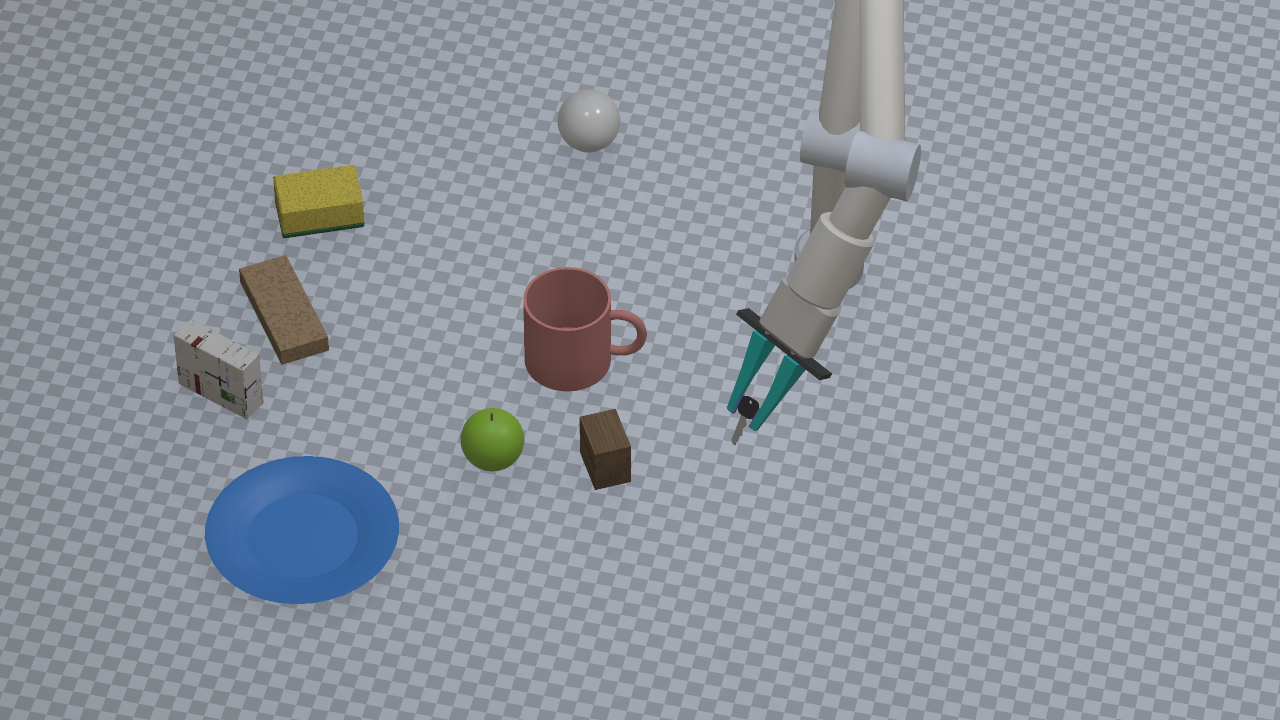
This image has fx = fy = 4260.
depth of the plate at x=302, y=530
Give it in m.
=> 4.16 meters
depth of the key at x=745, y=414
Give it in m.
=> 4.11 meters
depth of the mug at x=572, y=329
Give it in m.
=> 4.23 meters
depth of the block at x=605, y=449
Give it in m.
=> 4.17 meters
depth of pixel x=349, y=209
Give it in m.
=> 4.42 meters
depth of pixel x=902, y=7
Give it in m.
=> 4.05 meters
